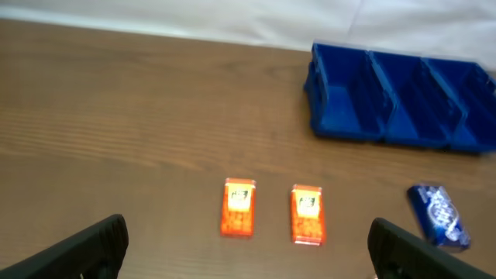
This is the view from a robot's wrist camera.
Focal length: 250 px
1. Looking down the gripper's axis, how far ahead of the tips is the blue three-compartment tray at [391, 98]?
Roughly 27.7 centimeters.
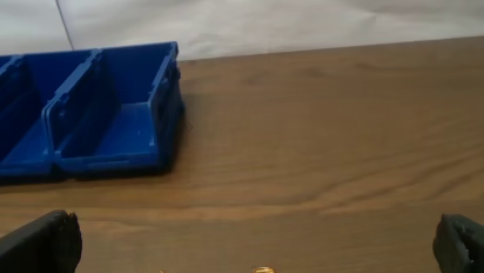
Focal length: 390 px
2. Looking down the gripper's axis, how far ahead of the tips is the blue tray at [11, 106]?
Roughly 29.8 centimeters.
